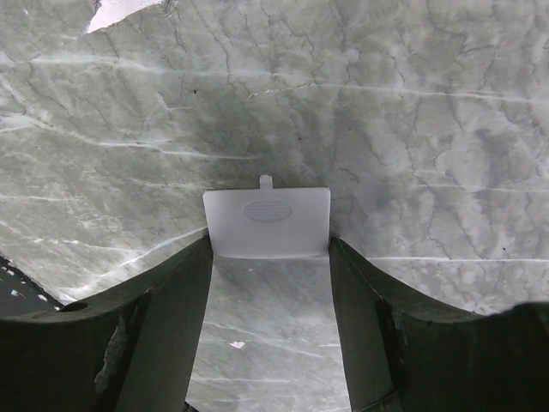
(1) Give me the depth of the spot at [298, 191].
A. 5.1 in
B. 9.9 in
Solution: A
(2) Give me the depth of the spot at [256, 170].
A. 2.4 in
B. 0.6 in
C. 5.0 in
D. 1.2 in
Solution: C
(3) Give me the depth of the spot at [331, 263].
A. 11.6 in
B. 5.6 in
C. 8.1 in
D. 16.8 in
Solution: B
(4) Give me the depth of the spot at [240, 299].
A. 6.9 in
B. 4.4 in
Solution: A
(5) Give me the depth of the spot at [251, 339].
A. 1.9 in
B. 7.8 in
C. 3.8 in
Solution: B
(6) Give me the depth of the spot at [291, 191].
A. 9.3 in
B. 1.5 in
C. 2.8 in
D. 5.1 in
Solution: D
